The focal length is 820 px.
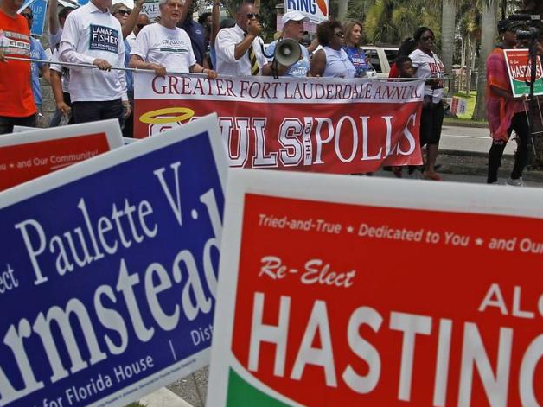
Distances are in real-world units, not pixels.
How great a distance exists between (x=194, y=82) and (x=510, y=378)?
19.1 ft

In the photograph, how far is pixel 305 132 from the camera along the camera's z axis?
7.81 meters

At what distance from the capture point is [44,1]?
11631 mm

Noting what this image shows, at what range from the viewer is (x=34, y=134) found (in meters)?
2.57

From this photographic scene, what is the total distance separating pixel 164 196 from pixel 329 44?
6707mm

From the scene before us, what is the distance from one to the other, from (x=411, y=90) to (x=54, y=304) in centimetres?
689

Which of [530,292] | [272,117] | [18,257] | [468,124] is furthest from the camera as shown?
[468,124]

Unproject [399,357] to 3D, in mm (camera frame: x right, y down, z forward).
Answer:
(236, 284, 1535)

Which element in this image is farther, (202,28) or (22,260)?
(202,28)

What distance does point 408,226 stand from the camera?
151 cm

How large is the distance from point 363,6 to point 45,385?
4125 cm

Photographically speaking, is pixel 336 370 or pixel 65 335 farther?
pixel 65 335

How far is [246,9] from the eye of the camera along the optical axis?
7794mm

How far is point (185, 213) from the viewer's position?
222 cm

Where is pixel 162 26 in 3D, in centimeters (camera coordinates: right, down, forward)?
(-93, -152, 702)

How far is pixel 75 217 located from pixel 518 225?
1121mm

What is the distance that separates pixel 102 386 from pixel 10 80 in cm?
439

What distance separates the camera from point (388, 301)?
1.53 metres

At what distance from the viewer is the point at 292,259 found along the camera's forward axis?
5.19 feet

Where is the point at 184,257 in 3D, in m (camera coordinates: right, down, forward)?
(-0.23, 0.14, 2.23)

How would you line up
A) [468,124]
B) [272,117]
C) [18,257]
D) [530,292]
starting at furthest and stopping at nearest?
[468,124], [272,117], [18,257], [530,292]

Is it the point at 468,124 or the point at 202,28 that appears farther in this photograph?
the point at 468,124

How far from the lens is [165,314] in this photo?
2.19m
